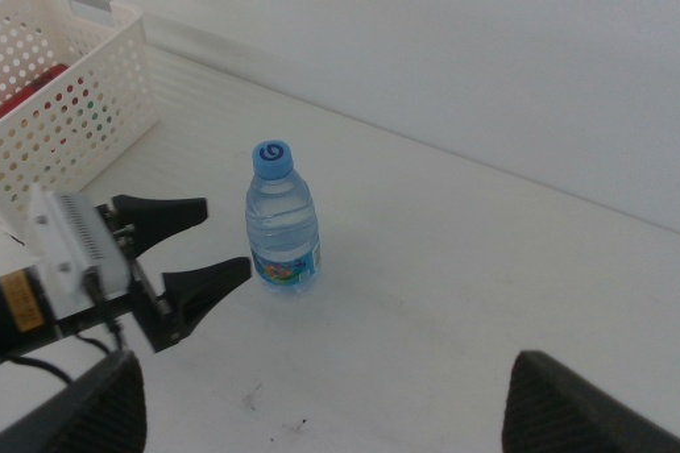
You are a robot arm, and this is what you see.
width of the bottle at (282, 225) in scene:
58 millimetres
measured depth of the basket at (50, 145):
611 millimetres
